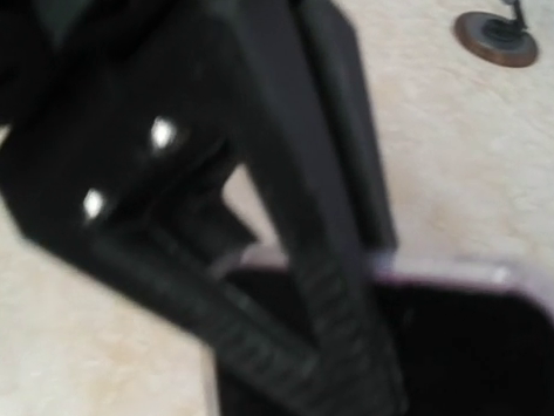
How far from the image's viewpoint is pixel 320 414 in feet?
0.34

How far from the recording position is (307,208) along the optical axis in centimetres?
9.4

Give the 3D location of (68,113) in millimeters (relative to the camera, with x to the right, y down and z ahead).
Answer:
(-37, -17, 101)

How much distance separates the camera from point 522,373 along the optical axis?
0.10 metres

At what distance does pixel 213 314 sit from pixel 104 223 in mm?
26

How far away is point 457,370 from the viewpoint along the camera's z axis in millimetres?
102

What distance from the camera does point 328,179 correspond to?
0.320ft

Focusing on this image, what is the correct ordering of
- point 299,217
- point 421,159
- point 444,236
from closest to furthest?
point 299,217, point 444,236, point 421,159

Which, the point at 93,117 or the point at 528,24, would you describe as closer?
the point at 93,117

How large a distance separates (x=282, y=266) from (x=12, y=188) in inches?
2.13

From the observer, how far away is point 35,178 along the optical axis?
10.6cm

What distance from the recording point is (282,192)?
0.307ft

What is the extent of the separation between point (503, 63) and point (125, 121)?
1.769ft

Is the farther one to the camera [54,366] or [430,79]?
[430,79]

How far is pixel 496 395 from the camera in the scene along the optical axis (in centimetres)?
10.1

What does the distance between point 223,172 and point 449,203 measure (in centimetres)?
32.3

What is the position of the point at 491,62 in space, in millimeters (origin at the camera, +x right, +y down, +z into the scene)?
(210, -142, 560)

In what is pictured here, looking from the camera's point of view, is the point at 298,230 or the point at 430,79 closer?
the point at 298,230

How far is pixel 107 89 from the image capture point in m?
0.10

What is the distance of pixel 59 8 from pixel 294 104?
3.8 cm

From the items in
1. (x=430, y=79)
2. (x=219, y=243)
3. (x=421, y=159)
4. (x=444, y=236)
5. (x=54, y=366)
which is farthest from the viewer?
(x=430, y=79)

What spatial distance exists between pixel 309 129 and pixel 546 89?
52.3cm

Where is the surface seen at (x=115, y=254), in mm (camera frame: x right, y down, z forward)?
(-30, 9, 108)
